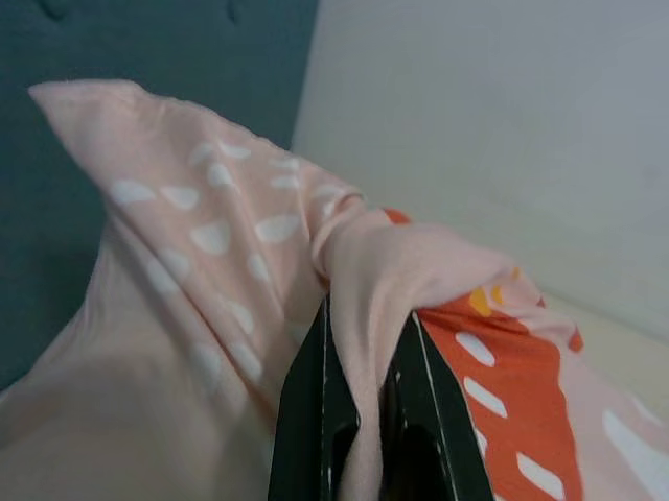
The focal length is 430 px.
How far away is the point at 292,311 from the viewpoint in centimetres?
11.1

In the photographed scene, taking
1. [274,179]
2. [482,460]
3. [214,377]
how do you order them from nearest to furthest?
1. [482,460]
2. [214,377]
3. [274,179]

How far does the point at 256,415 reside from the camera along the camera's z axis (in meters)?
0.092

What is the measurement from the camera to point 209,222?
126 mm

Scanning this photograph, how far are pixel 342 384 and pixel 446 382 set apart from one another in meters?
0.018

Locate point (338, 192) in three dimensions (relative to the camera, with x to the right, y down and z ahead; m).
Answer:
(0.001, -0.018, 0.137)

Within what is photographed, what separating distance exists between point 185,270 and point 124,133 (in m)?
0.054

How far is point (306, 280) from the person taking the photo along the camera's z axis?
117 mm

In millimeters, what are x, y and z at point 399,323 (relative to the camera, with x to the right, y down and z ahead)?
(12, 14, 81)

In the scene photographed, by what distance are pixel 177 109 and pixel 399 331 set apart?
11.4 cm

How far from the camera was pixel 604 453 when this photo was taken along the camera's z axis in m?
0.122

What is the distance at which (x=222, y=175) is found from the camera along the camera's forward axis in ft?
0.434

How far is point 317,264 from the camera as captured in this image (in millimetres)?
117

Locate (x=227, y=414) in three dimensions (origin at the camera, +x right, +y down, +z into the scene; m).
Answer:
(-0.024, 0.037, 0.093)

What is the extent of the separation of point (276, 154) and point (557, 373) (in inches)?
4.44

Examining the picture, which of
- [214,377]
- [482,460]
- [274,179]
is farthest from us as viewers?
[274,179]

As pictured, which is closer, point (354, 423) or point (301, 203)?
point (354, 423)

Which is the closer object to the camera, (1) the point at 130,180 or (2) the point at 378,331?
(2) the point at 378,331

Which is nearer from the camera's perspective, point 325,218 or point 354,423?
point 354,423

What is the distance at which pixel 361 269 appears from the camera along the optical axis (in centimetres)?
9.4

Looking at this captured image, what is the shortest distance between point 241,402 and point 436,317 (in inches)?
2.05

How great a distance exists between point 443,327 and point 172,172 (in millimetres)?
94

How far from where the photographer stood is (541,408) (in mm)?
111
